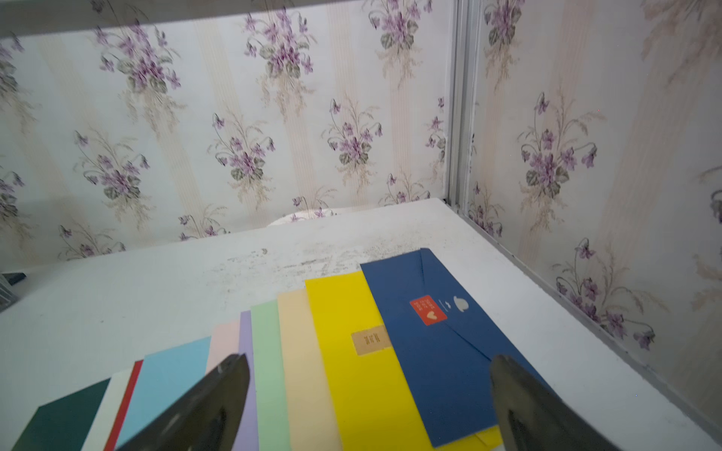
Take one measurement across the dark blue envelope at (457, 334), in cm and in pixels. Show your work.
Physical size ≈ 22.0 cm
Edge pixels: (423, 248), (494, 425)
Size in the image = √((494 - 423)² + (425 - 248)²) = 191 px
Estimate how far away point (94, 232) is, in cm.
51.5
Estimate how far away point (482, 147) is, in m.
0.49
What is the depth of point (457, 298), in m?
0.30
